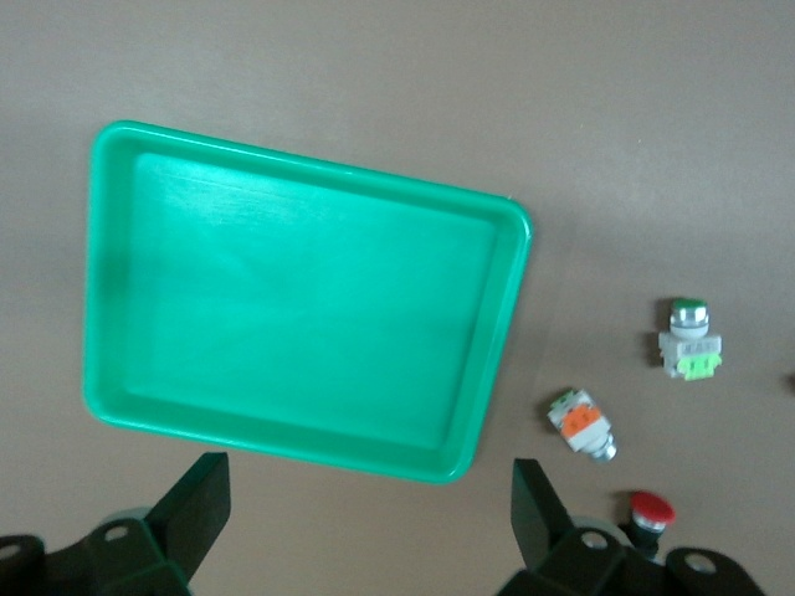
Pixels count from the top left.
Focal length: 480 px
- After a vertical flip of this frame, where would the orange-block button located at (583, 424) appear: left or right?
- right
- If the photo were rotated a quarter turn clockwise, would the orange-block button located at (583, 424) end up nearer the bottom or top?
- bottom
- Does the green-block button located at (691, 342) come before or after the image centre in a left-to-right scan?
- after
